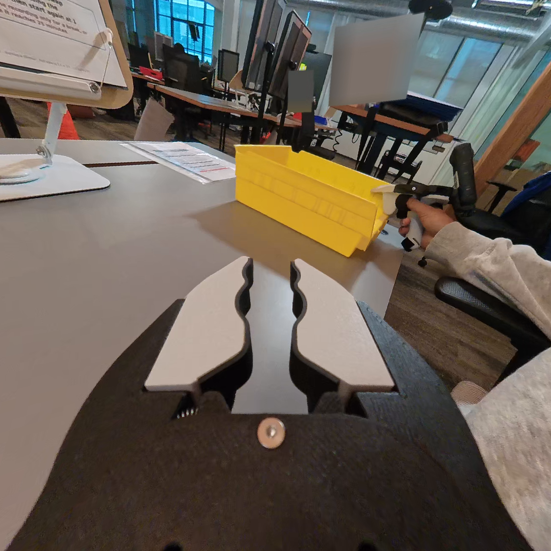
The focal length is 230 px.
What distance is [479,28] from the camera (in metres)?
4.068

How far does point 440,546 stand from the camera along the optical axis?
3.7 cm

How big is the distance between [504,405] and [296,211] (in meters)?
0.351

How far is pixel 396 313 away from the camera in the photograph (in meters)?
1.544

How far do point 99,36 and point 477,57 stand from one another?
7.038 meters

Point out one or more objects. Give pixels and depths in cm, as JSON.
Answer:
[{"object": "empty yellow plastic bin", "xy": [301, 196], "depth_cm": 39.6}, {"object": "chair", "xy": [492, 310], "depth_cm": 33.1}, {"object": "document stand", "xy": [53, 167], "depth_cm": 40.0}, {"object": "grey table", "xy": [104, 253], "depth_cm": 27.1}, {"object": "sleeve", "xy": [190, 159], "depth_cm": 63.8}]

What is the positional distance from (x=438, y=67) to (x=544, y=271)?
6883mm

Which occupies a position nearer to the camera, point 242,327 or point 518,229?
point 242,327

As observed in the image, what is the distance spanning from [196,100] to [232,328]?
8.458 ft

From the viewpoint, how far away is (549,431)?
155 millimetres

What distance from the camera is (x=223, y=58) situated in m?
2.898

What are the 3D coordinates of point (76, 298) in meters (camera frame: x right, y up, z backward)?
(-0.186, -0.021, -0.216)

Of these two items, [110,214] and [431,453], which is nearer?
[431,453]

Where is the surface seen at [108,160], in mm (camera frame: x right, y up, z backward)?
(-354, 244, -491)

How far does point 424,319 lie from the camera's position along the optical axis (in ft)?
5.159

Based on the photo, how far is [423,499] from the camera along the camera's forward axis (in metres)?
0.041

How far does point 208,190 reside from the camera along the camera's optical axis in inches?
19.59

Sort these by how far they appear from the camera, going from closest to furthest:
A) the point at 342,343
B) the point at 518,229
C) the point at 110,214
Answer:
the point at 342,343
the point at 110,214
the point at 518,229
